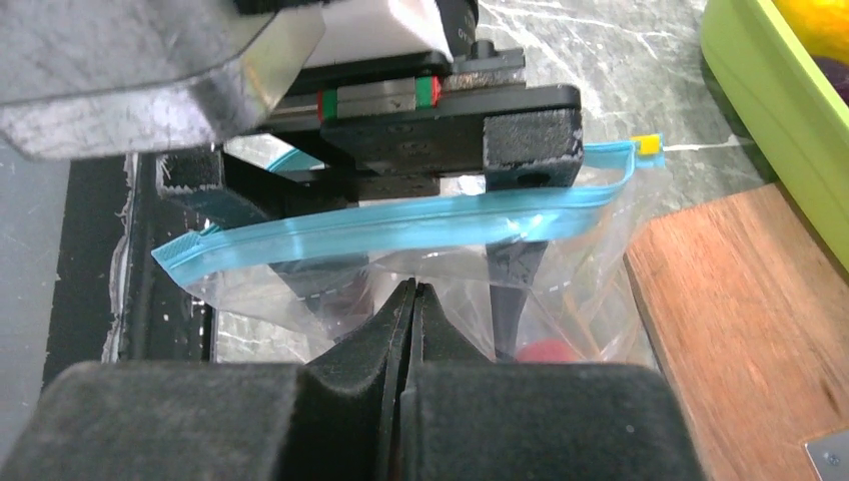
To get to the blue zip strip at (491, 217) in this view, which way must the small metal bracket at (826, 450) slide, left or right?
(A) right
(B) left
(B) left
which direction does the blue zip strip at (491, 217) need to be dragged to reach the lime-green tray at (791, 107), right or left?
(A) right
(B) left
(A) right
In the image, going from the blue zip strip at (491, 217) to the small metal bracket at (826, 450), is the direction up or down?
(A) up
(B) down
(B) down
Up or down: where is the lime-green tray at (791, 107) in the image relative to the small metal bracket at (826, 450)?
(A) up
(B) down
(A) up
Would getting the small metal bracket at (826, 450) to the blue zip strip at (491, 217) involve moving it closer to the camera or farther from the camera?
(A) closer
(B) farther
(A) closer
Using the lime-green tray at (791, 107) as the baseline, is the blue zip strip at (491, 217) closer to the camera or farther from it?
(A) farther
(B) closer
(B) closer
